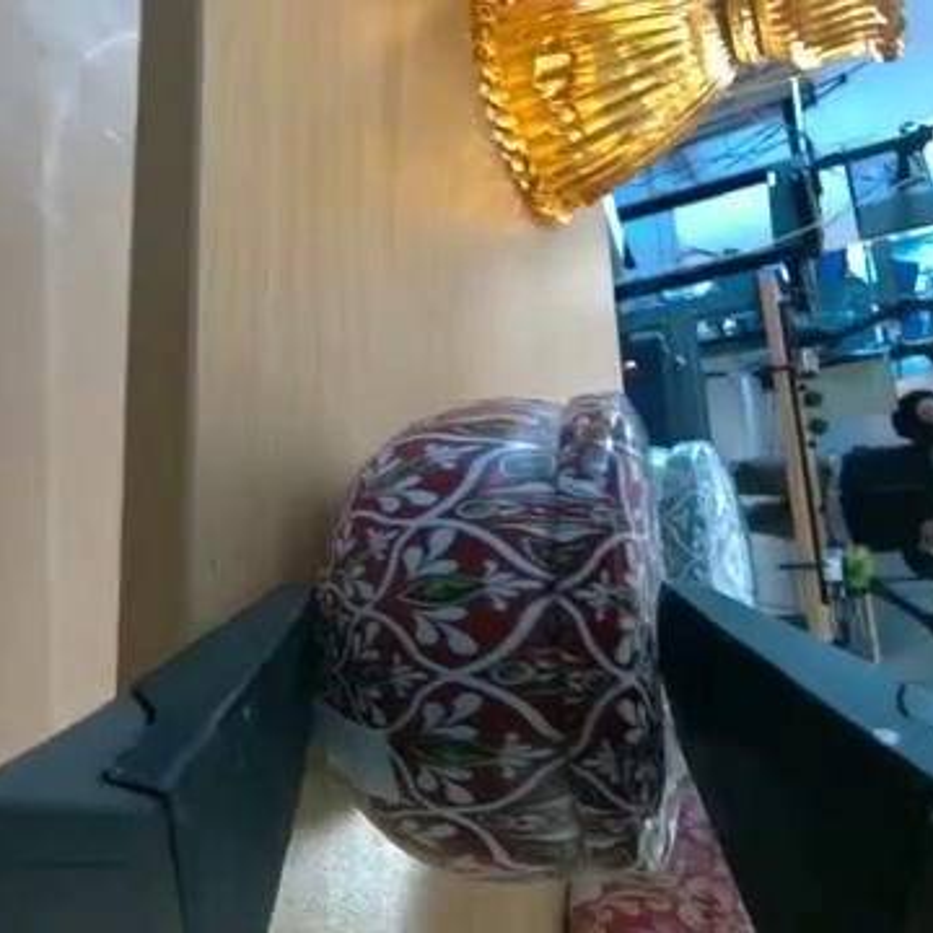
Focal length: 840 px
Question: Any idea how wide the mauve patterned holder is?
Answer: 1.4 inches

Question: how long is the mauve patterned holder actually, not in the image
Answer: 2.1 inches

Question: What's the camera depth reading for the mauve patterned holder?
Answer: 3.4 inches

